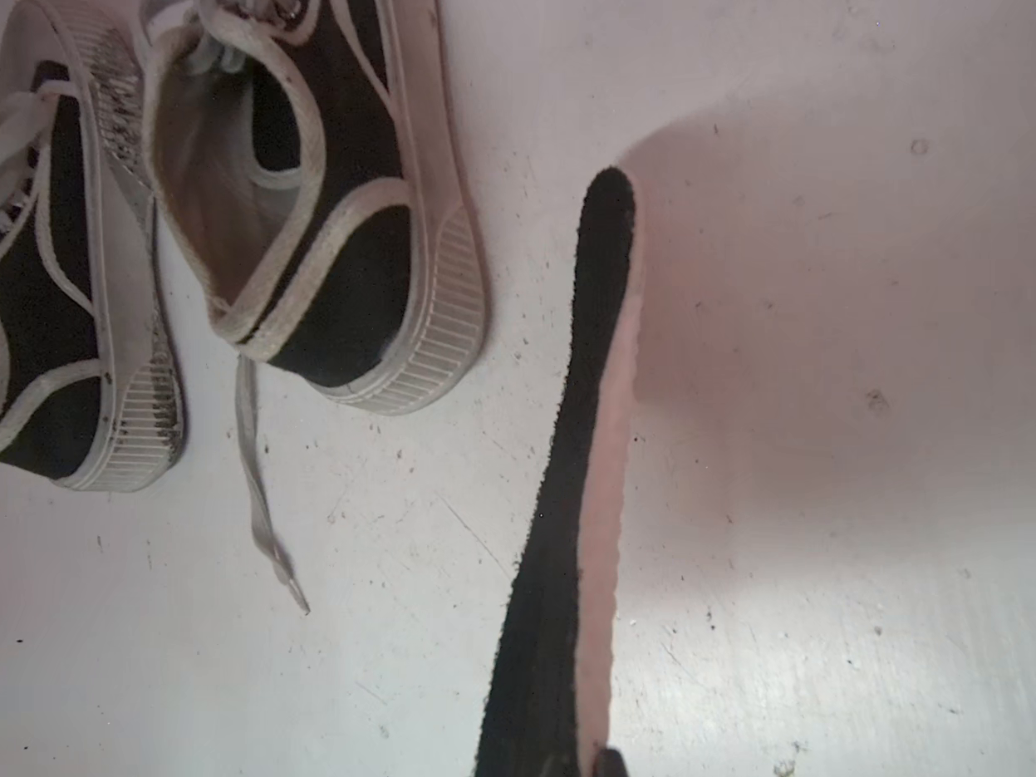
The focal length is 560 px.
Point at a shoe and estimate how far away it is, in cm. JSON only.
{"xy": [29, 259], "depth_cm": 27.1}
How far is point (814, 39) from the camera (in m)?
0.18
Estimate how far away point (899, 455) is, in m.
0.18
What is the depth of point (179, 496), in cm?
33.2
